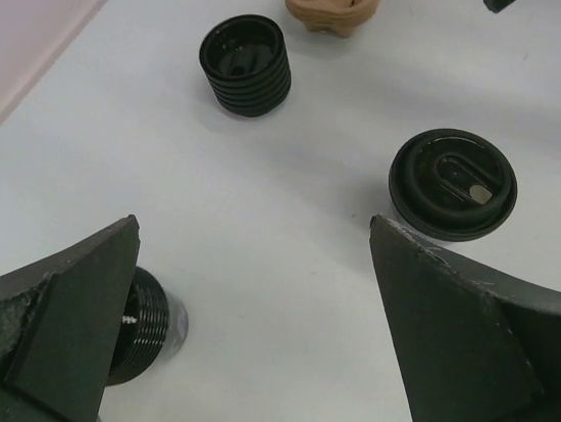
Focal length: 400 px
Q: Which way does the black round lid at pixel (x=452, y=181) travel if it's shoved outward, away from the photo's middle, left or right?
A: right
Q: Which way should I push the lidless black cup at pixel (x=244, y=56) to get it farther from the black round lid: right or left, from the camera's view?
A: left
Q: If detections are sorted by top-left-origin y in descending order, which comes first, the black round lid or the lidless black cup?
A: the black round lid
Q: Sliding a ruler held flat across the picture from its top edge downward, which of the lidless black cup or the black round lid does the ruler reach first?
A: the lidless black cup
